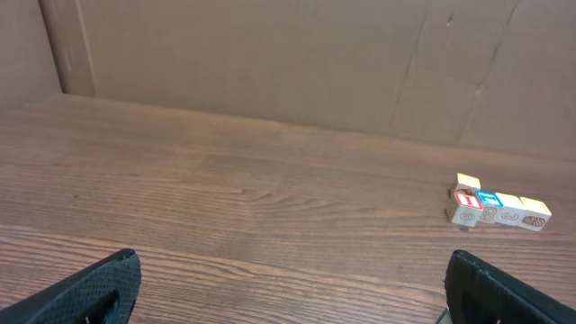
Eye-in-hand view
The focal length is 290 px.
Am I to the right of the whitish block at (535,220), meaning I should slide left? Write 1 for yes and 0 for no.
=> 0
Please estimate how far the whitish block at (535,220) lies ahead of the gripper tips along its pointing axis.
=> 24 cm.
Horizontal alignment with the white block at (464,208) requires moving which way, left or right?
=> Right, as far as I can tell.
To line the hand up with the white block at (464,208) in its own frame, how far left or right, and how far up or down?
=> You'd move 22 cm right and 14 cm down.
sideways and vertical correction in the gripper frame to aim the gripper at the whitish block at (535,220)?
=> Move 32 cm right and 16 cm down.
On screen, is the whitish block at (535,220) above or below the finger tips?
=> The whitish block at (535,220) appears above the finger tips in the shot.
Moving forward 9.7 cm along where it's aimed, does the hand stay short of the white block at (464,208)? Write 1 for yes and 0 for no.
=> 1
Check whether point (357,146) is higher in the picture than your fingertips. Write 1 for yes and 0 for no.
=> 1.
